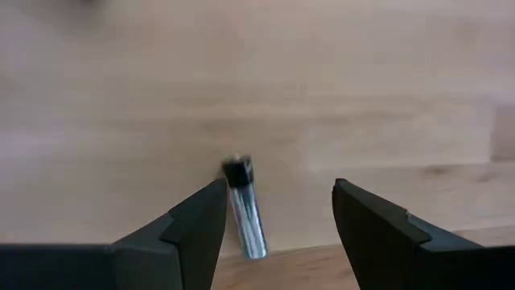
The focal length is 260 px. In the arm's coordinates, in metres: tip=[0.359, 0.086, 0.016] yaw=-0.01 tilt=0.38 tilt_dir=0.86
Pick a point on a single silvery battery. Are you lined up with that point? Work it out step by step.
Single silvery battery: at (245, 211)
Spot straight below the gripper: (264, 180)
Error right in the image ~ -0.011 m
Error up in the image ~ -0.015 m
Image right, in the arm's axes = (cos(yaw), sin(yaw)) = (cos(-0.01), sin(-0.01)) = (1.000, -0.010)
Image up, in the arm's axes = (-sin(yaw), cos(yaw)) = (0.010, 1.000)
Move = error right * image right + error up * image up = -0.011 * (1.000, -0.010) + (-0.015) * (0.010, 1.000) = (-0.011, -0.015) m
New position = tip + move = (0.359, 0.086) + (-0.011, -0.015) = (0.348, 0.071) m
Distance to move = sqrt((-0.011)**2 + (-0.015)**2) = 0.019 m
Lined up (within 0.02 m)? 0.019 < 0.02, so yes
